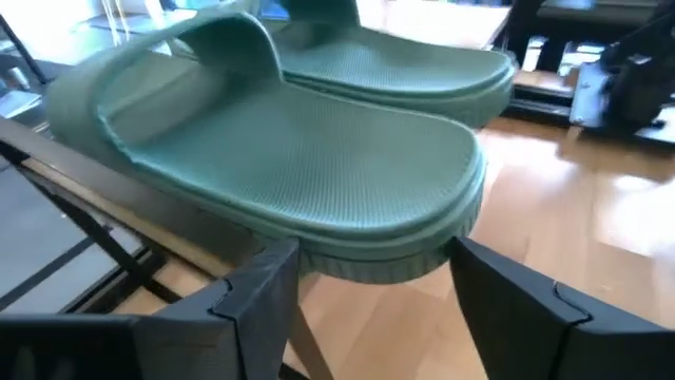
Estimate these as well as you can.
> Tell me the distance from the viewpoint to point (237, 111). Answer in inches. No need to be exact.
7 in.
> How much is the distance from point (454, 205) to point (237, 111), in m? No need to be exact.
0.12 m.
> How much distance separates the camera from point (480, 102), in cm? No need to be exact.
17 cm.
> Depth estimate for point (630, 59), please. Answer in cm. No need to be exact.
37 cm.
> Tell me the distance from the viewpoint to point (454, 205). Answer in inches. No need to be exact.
4 in.
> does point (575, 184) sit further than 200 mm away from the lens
Yes.
